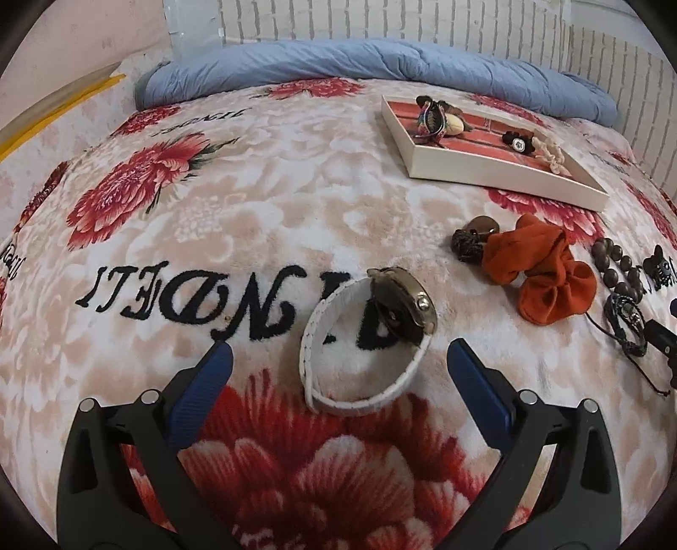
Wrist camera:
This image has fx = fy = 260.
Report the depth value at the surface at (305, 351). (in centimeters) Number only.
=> 11.3
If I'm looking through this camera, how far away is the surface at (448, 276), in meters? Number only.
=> 0.163
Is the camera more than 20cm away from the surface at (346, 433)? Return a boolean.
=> false
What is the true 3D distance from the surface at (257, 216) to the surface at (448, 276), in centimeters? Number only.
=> 15.3
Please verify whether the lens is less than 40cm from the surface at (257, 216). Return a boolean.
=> true
